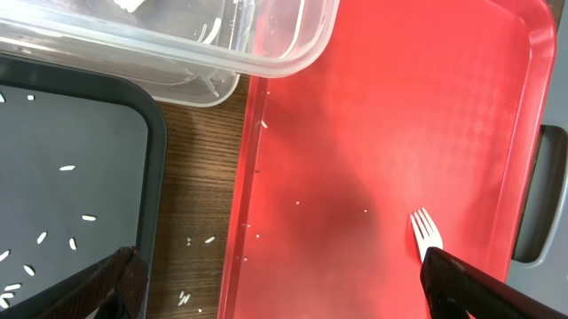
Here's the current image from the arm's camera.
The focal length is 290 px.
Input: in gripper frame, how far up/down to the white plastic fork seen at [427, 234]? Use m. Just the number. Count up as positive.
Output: -0.099
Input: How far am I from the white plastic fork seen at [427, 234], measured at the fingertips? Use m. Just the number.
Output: 0.207
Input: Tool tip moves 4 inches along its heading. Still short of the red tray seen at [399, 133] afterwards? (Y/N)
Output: Y
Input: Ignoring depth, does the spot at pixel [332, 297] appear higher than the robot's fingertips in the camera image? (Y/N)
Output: N
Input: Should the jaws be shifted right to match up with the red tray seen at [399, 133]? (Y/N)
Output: Y
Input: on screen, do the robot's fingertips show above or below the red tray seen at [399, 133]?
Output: below
